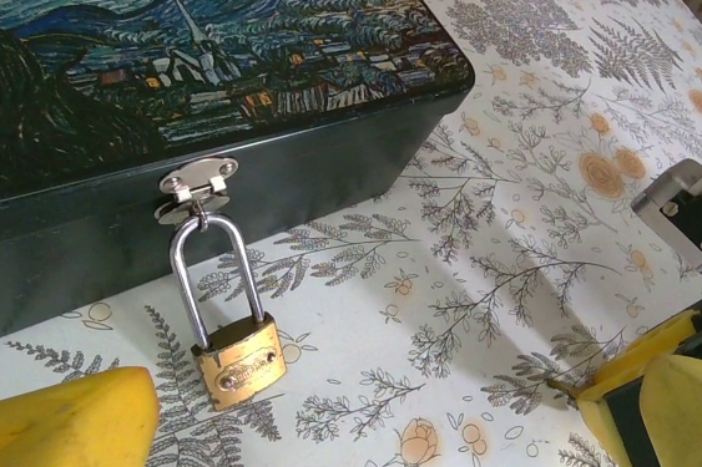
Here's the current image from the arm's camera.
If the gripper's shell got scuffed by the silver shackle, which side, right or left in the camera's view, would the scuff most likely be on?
Left
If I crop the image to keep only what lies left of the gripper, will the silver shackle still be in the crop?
Yes
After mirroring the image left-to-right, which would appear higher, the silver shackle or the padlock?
The silver shackle
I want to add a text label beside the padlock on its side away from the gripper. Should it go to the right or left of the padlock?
Left
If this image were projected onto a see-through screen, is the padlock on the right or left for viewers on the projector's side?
Left
